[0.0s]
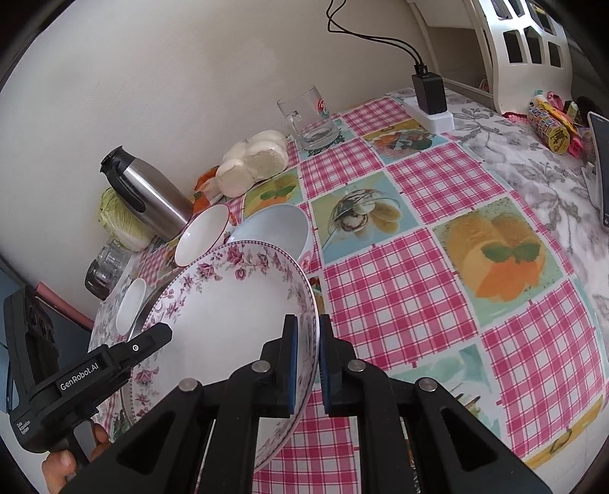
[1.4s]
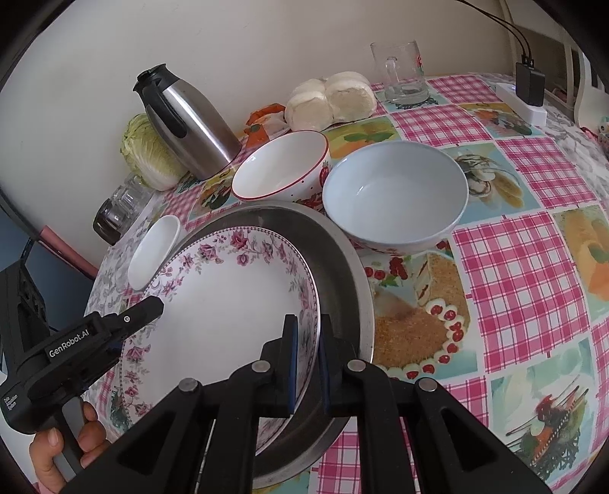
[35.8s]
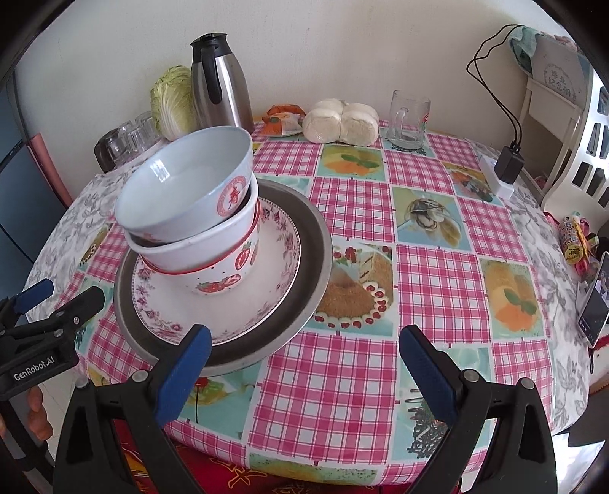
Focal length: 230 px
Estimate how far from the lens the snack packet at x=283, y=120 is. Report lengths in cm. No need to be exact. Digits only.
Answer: 43
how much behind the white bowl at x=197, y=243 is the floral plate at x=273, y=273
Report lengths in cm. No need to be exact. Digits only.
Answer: 9
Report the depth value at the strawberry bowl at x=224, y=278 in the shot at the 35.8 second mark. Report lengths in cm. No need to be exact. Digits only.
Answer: 18
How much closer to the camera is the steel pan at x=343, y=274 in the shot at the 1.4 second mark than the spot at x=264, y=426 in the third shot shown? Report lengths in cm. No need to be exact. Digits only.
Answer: 3
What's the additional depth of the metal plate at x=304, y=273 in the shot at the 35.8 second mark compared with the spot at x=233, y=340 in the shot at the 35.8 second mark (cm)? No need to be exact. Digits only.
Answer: 3
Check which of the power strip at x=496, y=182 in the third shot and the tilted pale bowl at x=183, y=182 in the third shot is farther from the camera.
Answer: power strip
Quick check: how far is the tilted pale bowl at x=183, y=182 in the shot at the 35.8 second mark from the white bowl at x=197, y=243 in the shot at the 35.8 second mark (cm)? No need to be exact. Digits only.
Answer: 8
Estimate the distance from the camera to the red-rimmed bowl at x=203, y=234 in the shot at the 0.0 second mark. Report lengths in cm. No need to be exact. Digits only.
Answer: 36
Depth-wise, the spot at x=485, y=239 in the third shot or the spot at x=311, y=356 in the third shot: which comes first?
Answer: spot at x=311, y=356 in the third shot
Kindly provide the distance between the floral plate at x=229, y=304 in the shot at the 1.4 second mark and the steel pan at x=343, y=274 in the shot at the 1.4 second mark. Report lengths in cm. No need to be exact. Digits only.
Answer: 10
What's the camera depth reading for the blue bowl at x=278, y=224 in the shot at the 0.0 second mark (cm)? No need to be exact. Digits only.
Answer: 28
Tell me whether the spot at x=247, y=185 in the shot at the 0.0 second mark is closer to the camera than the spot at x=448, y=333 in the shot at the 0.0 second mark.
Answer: No
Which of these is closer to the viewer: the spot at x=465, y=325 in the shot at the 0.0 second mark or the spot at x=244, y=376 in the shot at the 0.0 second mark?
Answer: spot at x=244, y=376 in the shot at the 0.0 second mark
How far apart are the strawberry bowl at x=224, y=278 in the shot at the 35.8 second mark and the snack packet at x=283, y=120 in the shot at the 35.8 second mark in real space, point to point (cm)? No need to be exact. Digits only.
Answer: 40
